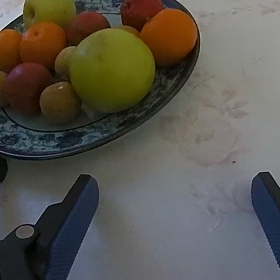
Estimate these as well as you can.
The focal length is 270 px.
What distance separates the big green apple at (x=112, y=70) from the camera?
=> 4.8 inches
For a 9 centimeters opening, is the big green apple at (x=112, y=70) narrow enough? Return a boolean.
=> True
